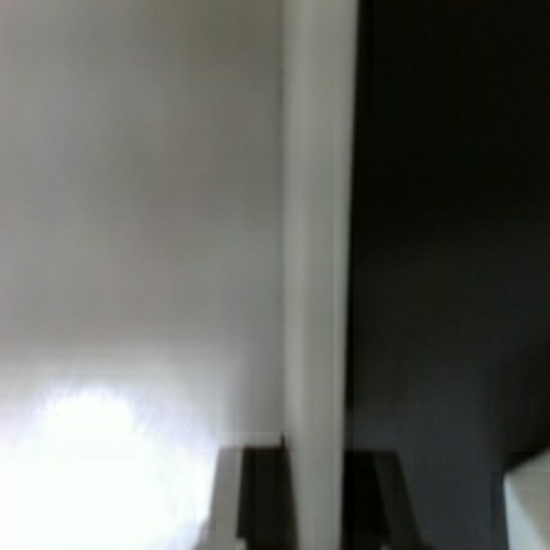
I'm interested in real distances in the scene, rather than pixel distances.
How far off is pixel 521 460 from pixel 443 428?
0.97 inches

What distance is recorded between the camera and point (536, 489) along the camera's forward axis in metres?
0.10

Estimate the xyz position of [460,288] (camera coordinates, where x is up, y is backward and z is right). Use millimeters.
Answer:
(-2, -96, 45)

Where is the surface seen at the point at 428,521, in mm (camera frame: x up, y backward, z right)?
(-39, -108, 41)

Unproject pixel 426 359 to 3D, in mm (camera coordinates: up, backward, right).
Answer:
(-13, -98, 37)

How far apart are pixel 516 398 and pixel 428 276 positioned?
3.4 cm

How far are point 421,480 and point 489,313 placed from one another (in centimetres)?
3.0

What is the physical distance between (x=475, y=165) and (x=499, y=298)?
21mm

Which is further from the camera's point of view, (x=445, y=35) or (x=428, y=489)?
(x=428, y=489)

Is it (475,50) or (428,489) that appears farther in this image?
(428,489)

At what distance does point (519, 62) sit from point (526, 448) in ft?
0.19

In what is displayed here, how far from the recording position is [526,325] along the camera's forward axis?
9.9 cm

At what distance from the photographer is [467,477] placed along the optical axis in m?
0.11

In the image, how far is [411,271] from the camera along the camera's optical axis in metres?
0.09

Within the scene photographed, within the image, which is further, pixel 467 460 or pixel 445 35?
pixel 467 460

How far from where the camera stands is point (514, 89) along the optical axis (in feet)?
0.29

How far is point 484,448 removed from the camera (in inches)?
4.15

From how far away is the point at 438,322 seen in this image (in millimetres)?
97

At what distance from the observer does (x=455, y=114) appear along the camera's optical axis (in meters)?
0.09

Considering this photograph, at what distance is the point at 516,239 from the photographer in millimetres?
95

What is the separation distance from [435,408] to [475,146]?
0.04m
